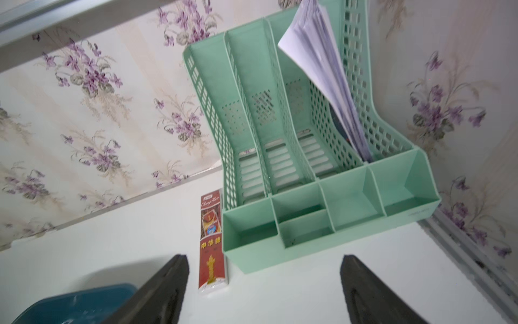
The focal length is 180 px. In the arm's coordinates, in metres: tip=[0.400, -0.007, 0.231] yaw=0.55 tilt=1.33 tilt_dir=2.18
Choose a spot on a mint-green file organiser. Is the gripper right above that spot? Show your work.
Mint-green file organiser: at (308, 168)
Where the gripper would land: below the picture
Error right in the picture ≈ 0.055 m
Error up in the picture ≈ 0.201 m
Picture right, in the arm's axes = (cos(yaw), sin(yaw)) = (cos(0.55), sin(0.55)) = (0.853, 0.523)
Picture up, in the arm's axes = (-sin(yaw), cos(yaw)) = (-0.523, 0.853)
Move = error right * picture right + error up * picture up = 0.055 * (0.853, 0.523) + 0.201 * (-0.523, 0.853) = (-0.058, 0.200) m
Goal = tip + move = (0.400, -0.007) + (-0.058, 0.200) = (0.342, 0.193) m
Length of the move = sqrt((-0.058)^2 + 0.200^2) = 0.208 m
Lined up (within 0.02 m)? 0.208 >= 0.02, so no
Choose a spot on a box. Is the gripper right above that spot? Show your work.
Box: at (78, 302)
Where the gripper would land: below the picture
Error right in the picture ≈ -0.385 m
Error up in the picture ≈ 0.051 m
Picture right, in the arm's axes = (cos(yaw), sin(yaw)) = (cos(0.55), sin(0.55)) = (0.853, 0.523)
Picture up, in the arm's axes = (-sin(yaw), cos(yaw)) = (-0.523, 0.853)
Move = error right * picture right + error up * picture up = -0.385 * (0.853, 0.523) + 0.051 * (-0.523, 0.853) = (-0.355, -0.158) m
Goal = tip + move = (0.400, -0.007) + (-0.355, -0.158) = (0.045, -0.165) m
Length of the move = sqrt((-0.355)^2 + (-0.158)^2) = 0.389 m
Lined up (within 0.02 m)? 0.389 >= 0.02, so no
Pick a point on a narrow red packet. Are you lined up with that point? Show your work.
Narrow red packet: at (213, 252)
Where the gripper would land: below the picture
Error right in the picture ≈ -0.141 m
Error up in the picture ≈ 0.114 m
Picture right, in the arm's axes = (cos(yaw), sin(yaw)) = (cos(0.55), sin(0.55)) = (0.853, 0.523)
Picture up, in the arm's axes = (-sin(yaw), cos(yaw)) = (-0.523, 0.853)
Move = error right * picture right + error up * picture up = -0.141 * (0.853, 0.523) + 0.114 * (-0.523, 0.853) = (-0.180, 0.023) m
Goal = tip + move = (0.400, -0.007) + (-0.180, 0.023) = (0.220, 0.016) m
Length of the move = sqrt((-0.180)^2 + 0.023^2) = 0.181 m
Lined up (within 0.02 m)? 0.181 >= 0.02, so no
